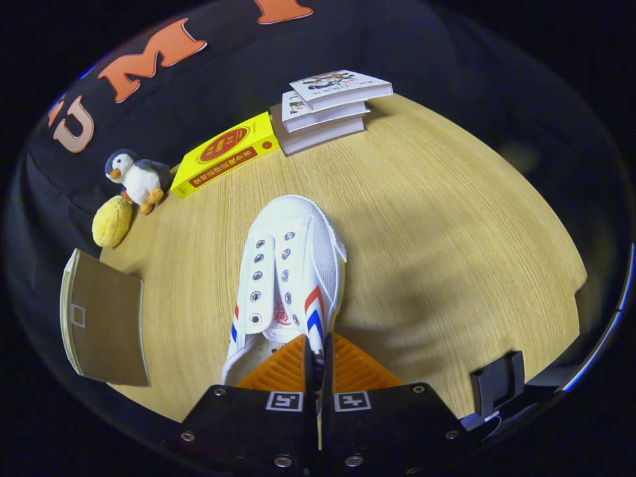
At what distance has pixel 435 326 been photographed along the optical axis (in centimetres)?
15.3

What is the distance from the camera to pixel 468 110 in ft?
1.570

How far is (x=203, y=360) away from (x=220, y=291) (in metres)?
0.110

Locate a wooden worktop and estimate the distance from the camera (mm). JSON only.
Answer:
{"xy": [450, 219], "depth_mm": 208}

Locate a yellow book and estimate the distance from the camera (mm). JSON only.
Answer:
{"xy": [225, 154], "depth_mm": 393}

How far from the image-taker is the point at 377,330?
17.0cm

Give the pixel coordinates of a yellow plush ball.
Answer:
[111,222]

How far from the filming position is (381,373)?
3.34 inches

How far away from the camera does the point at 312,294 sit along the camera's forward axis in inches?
5.36

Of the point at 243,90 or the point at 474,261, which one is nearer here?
the point at 474,261

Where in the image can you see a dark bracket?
[499, 382]

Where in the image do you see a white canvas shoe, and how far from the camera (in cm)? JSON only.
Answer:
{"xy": [288, 265], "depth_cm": 15.6}

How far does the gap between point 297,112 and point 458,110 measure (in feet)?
1.895

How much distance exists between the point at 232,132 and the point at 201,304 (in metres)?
0.465

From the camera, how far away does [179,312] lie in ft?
0.853

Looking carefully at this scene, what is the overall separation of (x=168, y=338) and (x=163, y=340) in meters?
0.018

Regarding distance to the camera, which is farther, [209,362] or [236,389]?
[209,362]

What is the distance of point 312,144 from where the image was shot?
0.370 meters

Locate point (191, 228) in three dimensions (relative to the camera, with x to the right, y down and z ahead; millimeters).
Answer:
(-236, -24, 357)

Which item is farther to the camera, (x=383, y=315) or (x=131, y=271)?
(x=131, y=271)

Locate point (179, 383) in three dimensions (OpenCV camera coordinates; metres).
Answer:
(-0.196, 0.230, 0.187)

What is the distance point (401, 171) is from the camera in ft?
0.904

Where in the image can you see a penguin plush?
(136,177)
